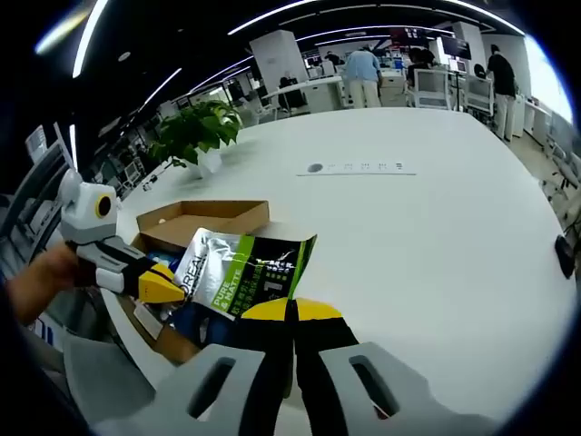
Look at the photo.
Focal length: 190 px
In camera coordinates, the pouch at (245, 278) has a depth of 15.9cm.
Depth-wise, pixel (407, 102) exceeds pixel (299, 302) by 186.5cm.
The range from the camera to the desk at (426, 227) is 25.4cm.
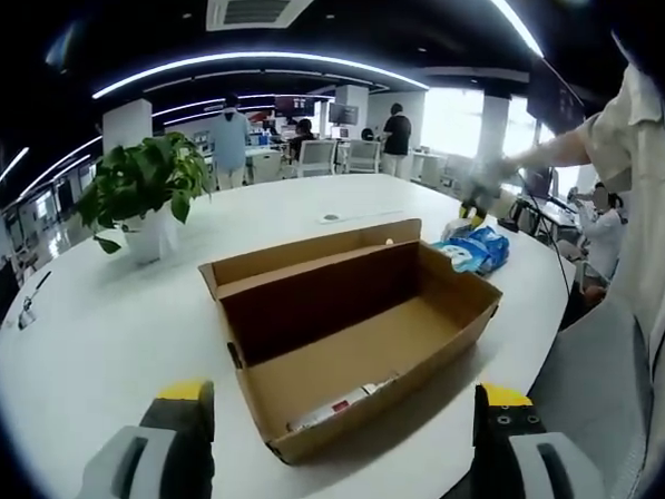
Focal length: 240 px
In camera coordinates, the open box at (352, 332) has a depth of 29.1cm.
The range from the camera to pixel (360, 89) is 503.6cm.
